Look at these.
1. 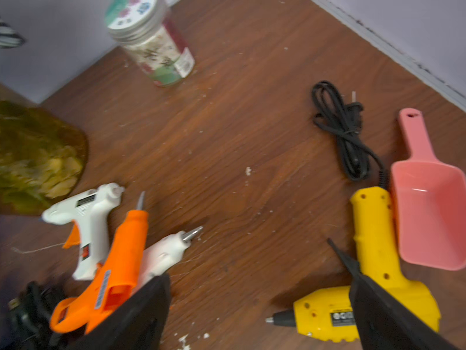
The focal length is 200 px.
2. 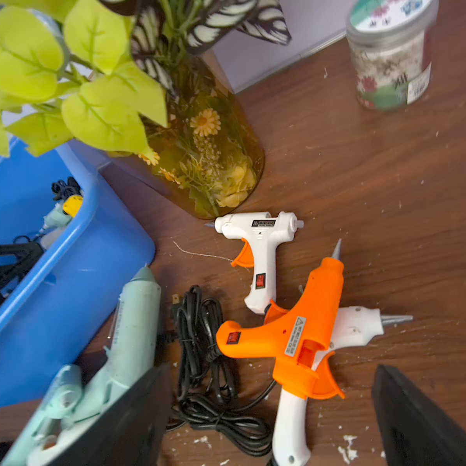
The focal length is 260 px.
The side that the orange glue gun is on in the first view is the left.
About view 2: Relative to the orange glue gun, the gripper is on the left.
